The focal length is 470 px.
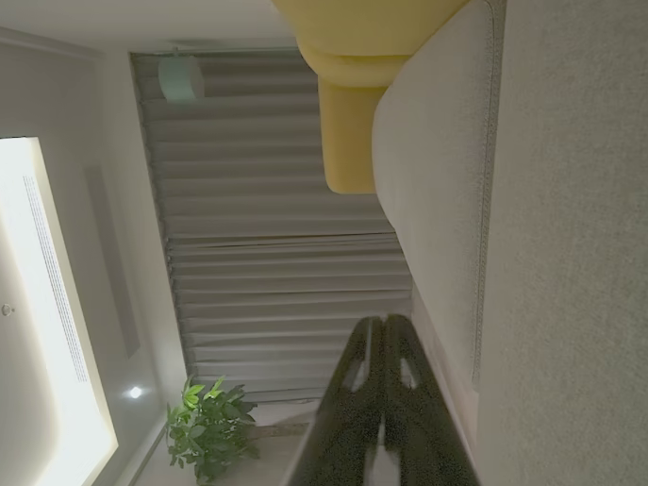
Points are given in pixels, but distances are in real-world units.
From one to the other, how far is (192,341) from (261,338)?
61.0cm

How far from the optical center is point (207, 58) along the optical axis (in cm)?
370.8

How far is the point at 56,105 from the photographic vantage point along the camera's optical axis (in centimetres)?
327.8

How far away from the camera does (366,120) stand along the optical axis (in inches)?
110.43

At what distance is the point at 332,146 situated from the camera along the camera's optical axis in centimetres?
290.5

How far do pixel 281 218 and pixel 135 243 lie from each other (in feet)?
3.968

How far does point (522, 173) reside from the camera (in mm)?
296

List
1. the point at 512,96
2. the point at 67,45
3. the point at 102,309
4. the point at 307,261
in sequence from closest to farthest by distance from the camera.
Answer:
the point at 512,96 < the point at 67,45 < the point at 102,309 < the point at 307,261

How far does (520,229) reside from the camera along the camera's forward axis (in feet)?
0.971

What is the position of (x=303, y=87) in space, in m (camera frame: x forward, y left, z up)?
(3.684, 0.145, 1.163)

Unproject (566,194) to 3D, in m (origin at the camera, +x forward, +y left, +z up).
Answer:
(0.228, -0.123, 0.025)

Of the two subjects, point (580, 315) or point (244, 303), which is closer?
point (580, 315)

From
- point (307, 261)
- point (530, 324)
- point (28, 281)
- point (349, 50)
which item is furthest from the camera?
point (307, 261)

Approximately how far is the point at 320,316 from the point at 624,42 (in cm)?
400.7

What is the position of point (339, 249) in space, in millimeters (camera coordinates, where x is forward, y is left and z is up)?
(3945, -131, -60)

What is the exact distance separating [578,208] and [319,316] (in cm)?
396.5

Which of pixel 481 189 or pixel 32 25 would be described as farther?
pixel 32 25

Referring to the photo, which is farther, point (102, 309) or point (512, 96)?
point (102, 309)

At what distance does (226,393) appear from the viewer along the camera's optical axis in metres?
3.499

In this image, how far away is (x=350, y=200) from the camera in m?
3.832

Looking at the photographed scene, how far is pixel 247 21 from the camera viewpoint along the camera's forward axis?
2601 millimetres

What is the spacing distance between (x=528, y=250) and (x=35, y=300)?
3243 millimetres

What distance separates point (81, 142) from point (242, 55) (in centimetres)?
130.1
